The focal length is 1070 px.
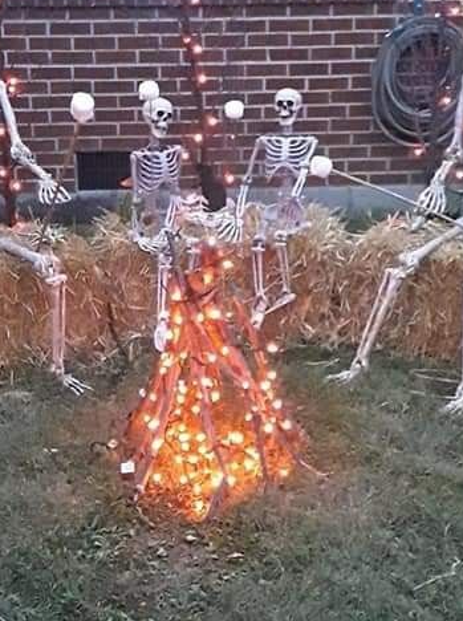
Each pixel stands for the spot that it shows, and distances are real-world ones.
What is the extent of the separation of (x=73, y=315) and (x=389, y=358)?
117 centimetres

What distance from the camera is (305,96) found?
221 inches

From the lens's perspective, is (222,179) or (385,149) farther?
(385,149)

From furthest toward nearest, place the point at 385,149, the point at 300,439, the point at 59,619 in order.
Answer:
the point at 385,149 > the point at 300,439 > the point at 59,619

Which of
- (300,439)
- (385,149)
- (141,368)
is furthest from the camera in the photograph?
(385,149)

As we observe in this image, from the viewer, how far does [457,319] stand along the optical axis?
12.6ft

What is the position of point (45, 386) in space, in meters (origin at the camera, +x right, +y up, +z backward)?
(-0.65, -0.26, -3.70)

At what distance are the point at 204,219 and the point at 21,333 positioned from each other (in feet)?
2.87

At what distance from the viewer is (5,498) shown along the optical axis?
293 centimetres

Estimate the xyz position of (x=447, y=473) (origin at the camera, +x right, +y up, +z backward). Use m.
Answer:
(0.61, -0.46, -3.05)

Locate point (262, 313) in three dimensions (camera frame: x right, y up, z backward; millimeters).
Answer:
(110, -12, -3876)

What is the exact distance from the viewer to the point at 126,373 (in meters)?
3.79

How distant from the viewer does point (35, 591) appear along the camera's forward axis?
8.51 ft

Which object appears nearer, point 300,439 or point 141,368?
point 300,439

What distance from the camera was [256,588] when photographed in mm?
2573

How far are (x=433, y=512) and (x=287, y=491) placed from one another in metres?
0.39

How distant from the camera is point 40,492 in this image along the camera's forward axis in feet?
9.68

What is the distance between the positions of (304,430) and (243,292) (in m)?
0.83

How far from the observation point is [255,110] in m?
5.63

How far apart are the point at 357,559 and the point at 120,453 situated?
2.64 feet

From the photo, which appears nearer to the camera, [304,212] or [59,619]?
[59,619]

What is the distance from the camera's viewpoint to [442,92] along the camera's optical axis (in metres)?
5.36

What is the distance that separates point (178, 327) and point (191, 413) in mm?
254
